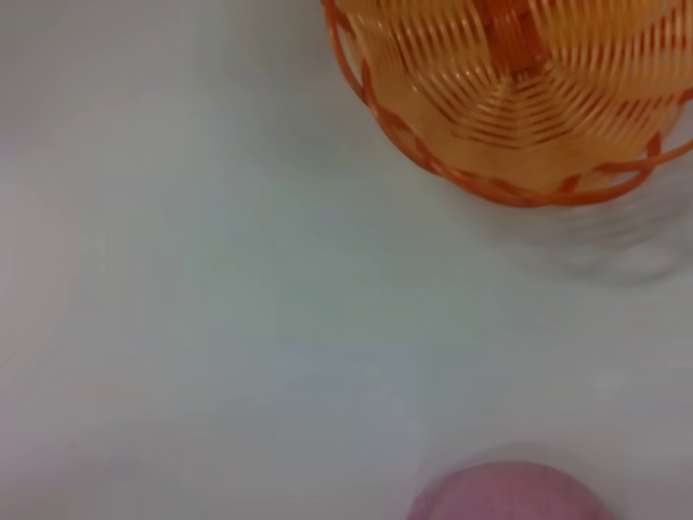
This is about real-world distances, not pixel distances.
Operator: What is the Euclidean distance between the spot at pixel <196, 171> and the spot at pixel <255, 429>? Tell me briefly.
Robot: Best guess: 3.6 in.
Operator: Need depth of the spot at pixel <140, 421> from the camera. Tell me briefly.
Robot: 8.6 in, roughly.
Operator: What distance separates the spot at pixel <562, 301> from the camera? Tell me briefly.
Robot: 8.4 in.
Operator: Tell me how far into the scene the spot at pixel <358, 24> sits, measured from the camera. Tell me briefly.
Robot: Close to 8.7 in.
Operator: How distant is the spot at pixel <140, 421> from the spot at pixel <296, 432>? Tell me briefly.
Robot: Approximately 2.1 in.
